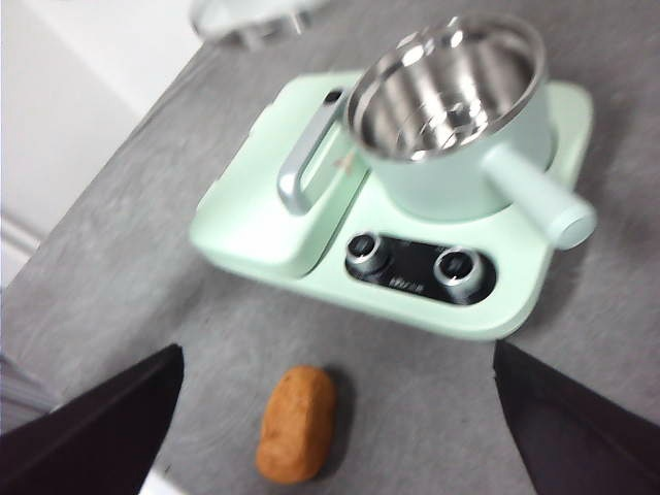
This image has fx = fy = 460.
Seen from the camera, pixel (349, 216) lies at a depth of 44.9 cm.
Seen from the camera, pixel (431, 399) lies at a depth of 37.1 cm.
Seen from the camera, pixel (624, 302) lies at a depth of 34.7 cm.
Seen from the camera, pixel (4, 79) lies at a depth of 127.0 cm.
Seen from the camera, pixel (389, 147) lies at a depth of 38.6 cm.
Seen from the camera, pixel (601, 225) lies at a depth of 38.8 cm.
